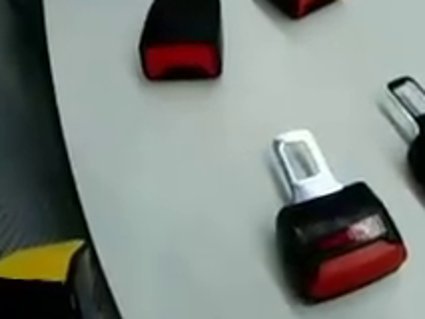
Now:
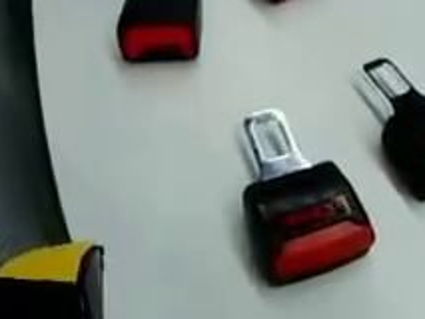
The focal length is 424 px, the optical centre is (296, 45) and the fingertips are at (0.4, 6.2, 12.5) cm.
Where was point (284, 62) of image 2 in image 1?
[306, 79]
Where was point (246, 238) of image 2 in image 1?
[279, 259]
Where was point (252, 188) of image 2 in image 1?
[285, 211]
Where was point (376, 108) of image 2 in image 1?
[401, 127]
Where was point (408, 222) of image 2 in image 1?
out of view
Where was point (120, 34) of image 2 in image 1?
[142, 53]
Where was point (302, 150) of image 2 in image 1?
[332, 171]
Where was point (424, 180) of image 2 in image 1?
out of view
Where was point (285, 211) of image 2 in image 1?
[320, 234]
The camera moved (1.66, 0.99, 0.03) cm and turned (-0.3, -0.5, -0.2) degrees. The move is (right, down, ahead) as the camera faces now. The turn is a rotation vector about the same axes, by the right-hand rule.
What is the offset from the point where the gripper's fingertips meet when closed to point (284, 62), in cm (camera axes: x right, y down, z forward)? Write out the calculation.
Same point in image 1: (306, 79)
Lens distortion: small
With the camera's turn undone = (306, 79) rotated by (0.3, 0.5, 0.2) degrees = (310, 77)
Shift in x = 310 − 284 = 26 px
Pixels from centre = 310 − 296 = 14 px
Depth = (focal length × move right − pixels from centre × move ahead) / shift = (424 × 1.66 − 14 × 0.03) / 26 = (703.84 − 0.42) / 26 = 703.42 / 26 = 27.1 cm
Right of the camera = (x − centre x) × depth / focal length = (284 − 296) × 27.1 / 424 = -0.8 cm
Down from the camera = (y − centre y) × depth / focal length = (62 − 45) × 27.1 / 424 = 1.1 cm
Offset = (right, down, depth) − fingertips = (-0.8, 1.1, 27.1) − (0.4, 6.2, 12.5) = (-1.2, -5.1, 14.6) cm
If I closed now, would that point be between the fingertips? no
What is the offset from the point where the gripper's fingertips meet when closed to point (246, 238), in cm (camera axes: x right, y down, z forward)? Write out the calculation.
Same point in image 1: (279, 259)
Lens distortion: large, but it has little effect on this depth
With the camera's turn undone = (279, 259) rotated by (0.3, 0.5, 0.2) degrees = (282, 256)
Shift in x = 282 − 246 = 36 px
Pixels from centre = 282 − 296 = -14 px
Depth = (focal length × move right − pixels from centre × move ahead) / shift = (424 × 1.66 − (-14) × 0.03) / 36 = (703.84 − (-0.42)) / 36 = 704.26 / 36 = 19.6 cm
Right of the camera ≈ -2.5 cm
Down from the camera ≈ 9.7 cm
Offset = (right, down, depth) − fingertips = (-2.5, 9.7, 19.6) − (0.4, 6.2, 12.5) = (-2.9, 3.5, 7.1) cm
If I closed now, would that point be between the fingertips? no
